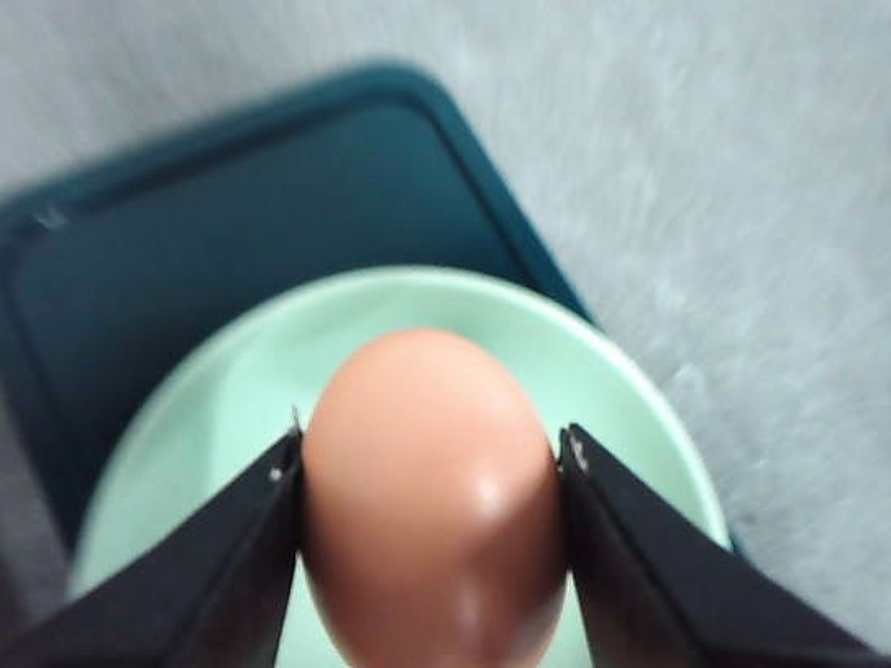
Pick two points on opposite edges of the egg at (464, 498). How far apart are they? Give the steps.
Physical span ~ 3.8 cm
Edge pixels: (304, 498), (560, 498)
Span in pixels = 560 - 304 = 256 px
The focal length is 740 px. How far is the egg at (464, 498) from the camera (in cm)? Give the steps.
Distance from the camera = focal length * physical span / span in pixels = 740 * 3.8 / 256 = 11.0 cm
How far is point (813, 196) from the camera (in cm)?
28.2
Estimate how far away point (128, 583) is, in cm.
8.2
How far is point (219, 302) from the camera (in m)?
0.231
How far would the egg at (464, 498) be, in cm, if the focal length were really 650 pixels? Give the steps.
Distance from the camera = focal length * physical span / span in pixels = 650 * 3.8 / 256 = 9.6 cm
